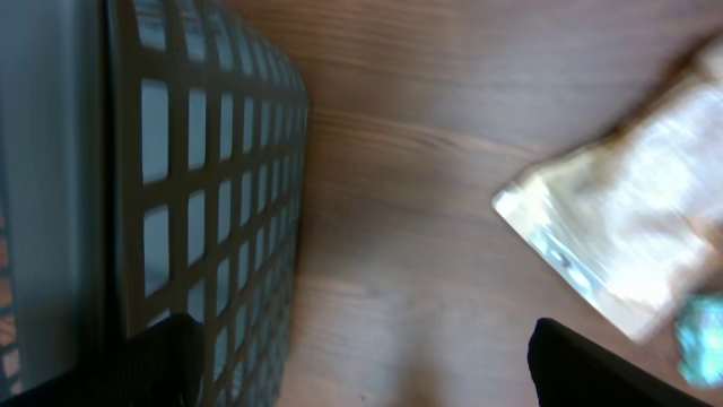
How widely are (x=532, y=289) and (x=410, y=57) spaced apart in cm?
23.4

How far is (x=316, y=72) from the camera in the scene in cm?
32.1

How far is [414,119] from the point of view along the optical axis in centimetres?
31.7

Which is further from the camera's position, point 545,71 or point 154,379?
point 545,71

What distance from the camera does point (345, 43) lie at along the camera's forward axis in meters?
0.312

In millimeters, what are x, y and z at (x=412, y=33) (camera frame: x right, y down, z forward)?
(41, -141, 301)

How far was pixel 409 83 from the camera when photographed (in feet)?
1.020

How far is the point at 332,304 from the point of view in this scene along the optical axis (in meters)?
0.373

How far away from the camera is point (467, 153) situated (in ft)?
1.038

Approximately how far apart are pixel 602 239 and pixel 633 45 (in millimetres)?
150

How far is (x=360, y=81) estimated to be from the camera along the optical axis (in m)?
0.317

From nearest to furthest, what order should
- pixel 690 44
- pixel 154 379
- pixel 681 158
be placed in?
pixel 154 379 → pixel 681 158 → pixel 690 44

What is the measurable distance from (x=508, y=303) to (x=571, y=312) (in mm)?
55

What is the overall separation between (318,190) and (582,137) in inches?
9.09

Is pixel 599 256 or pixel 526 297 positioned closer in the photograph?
pixel 599 256

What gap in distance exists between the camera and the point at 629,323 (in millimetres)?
296

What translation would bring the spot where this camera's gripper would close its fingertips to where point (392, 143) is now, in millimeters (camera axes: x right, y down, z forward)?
(27, -88, 230)

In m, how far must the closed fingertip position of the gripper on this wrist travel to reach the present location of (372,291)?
0.272

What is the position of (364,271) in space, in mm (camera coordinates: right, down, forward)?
(1, 66, 358)

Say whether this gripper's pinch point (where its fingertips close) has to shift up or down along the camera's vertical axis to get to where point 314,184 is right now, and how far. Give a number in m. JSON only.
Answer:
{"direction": "up", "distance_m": 0.052}

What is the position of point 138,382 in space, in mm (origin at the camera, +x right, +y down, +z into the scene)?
(-44, 35, 72)

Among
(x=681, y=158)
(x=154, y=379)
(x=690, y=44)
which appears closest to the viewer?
(x=154, y=379)

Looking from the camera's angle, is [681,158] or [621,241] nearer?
[681,158]

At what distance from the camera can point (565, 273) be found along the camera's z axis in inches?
12.24

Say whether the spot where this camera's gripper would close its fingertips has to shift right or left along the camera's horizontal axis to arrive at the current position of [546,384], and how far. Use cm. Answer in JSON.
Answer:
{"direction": "right", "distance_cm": 4.5}

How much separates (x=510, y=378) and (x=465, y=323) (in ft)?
0.239

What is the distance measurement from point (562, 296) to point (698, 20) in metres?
0.237
